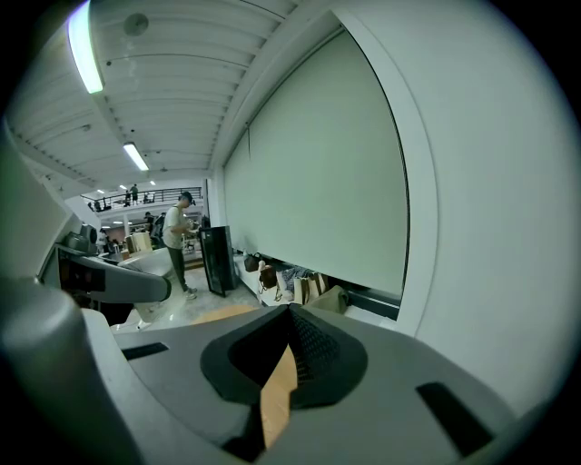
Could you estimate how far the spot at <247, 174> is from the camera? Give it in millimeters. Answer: 1911mm
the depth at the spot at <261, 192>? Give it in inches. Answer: 62.7in
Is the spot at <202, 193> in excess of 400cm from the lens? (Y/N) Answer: Y
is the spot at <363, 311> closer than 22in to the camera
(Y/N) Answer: N
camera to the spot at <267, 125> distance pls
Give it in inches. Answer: 53.4in
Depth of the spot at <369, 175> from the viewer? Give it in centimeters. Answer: 64.9cm
